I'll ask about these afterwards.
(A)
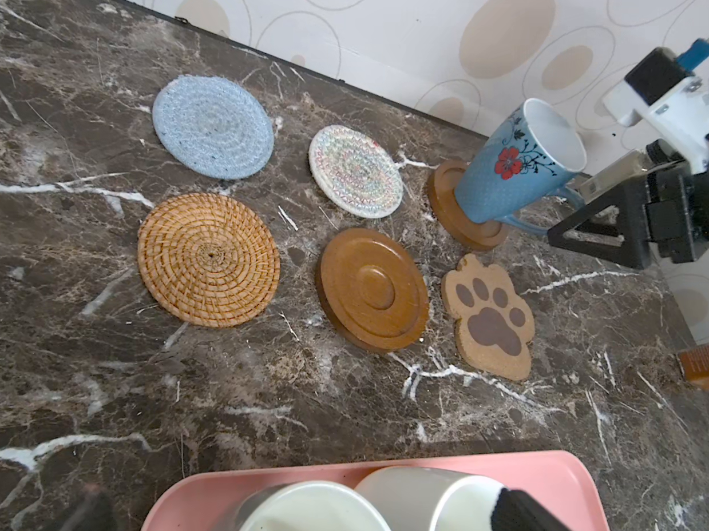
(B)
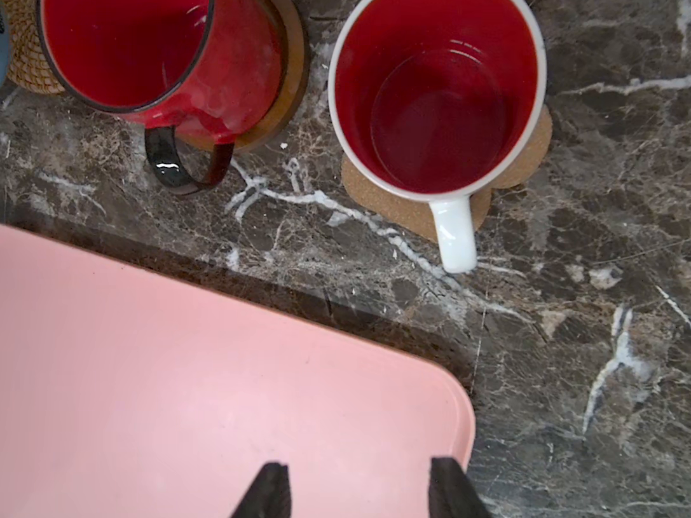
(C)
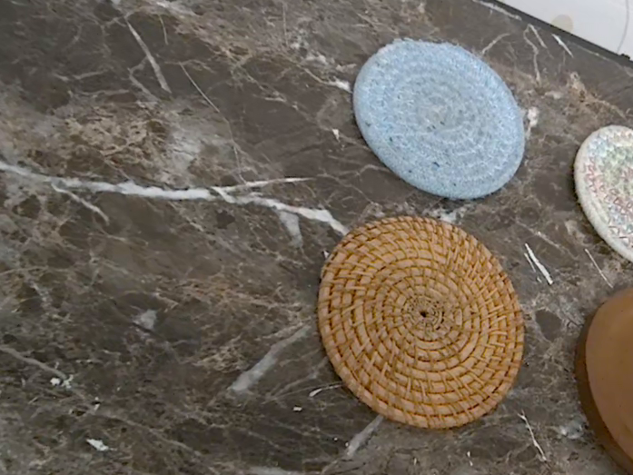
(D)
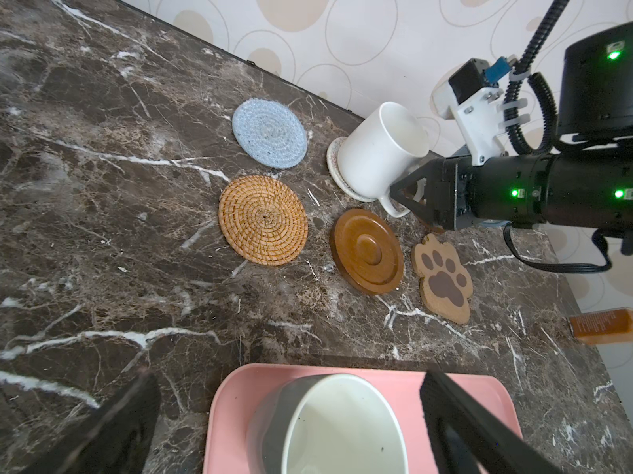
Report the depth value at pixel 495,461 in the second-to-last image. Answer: 0.269 m
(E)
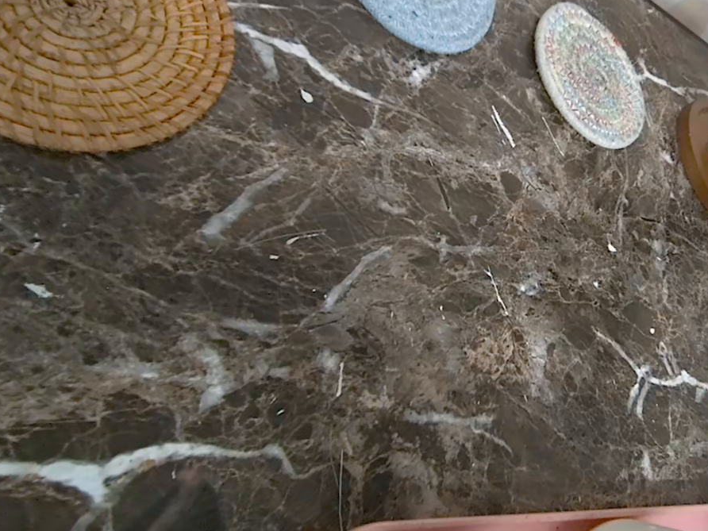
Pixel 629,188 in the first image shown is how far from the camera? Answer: 0.331 m
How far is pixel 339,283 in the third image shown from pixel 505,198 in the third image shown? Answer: 0.120 m
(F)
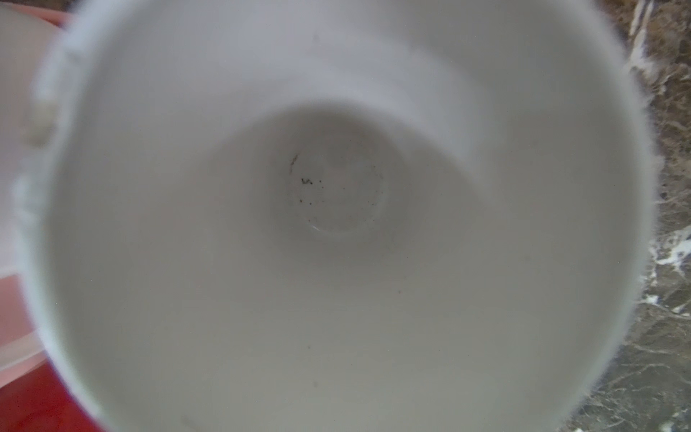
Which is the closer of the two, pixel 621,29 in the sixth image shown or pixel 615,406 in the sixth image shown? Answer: pixel 621,29 in the sixth image shown
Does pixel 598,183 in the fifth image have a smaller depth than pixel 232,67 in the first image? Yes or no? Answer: yes
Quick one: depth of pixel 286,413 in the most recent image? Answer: 0.060 m
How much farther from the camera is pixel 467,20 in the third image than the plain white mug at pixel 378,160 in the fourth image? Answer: 0.082 m
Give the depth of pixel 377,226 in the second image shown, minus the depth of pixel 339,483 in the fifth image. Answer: 0.039 m
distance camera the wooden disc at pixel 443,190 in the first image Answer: 0.458 m
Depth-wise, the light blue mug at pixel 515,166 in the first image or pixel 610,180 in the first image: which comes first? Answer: the light blue mug at pixel 515,166 in the first image
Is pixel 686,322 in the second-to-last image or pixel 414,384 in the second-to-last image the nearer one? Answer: pixel 414,384 in the second-to-last image
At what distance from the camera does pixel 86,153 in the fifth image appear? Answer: 0.211 m
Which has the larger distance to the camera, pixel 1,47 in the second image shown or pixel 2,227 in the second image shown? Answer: pixel 2,227 in the second image shown
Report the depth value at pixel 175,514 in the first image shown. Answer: 0.195 m
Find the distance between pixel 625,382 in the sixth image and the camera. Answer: 0.178 m
